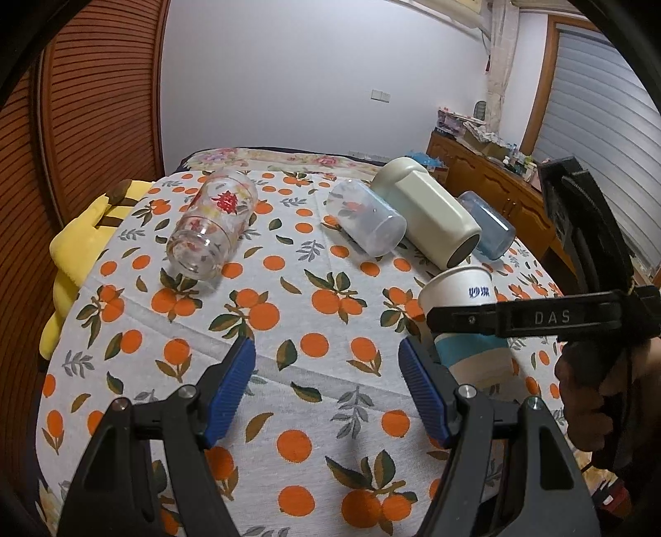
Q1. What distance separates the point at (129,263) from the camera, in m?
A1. About 0.196 meters from the camera.

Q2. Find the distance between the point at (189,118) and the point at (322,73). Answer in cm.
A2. I get 113.1 centimeters.

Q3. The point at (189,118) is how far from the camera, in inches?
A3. 61.4 inches.

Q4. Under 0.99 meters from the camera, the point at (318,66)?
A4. Nope

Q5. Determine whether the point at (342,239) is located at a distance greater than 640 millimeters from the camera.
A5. Nope

